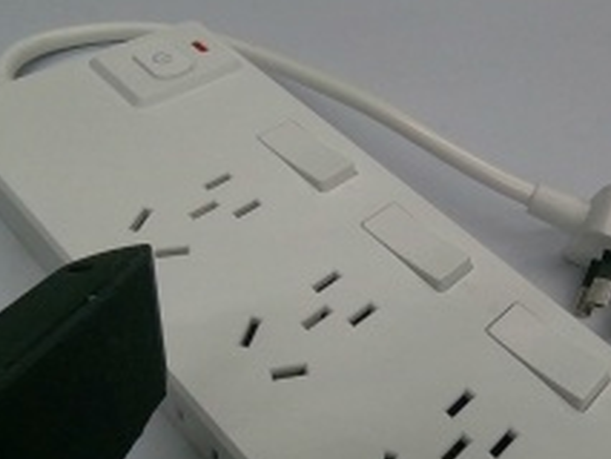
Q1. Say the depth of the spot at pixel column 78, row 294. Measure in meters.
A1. Estimated at 0.083 meters.

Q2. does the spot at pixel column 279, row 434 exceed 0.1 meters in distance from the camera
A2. Yep

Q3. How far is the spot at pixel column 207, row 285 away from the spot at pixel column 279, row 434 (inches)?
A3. I get 1.7 inches.

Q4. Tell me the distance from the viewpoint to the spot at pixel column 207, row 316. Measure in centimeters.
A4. The spot at pixel column 207, row 316 sits about 14.9 centimeters away.

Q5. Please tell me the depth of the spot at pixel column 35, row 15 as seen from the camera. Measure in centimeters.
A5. Approximately 26.8 centimeters.

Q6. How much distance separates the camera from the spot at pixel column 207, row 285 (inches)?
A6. The camera is 6.1 inches from the spot at pixel column 207, row 285.

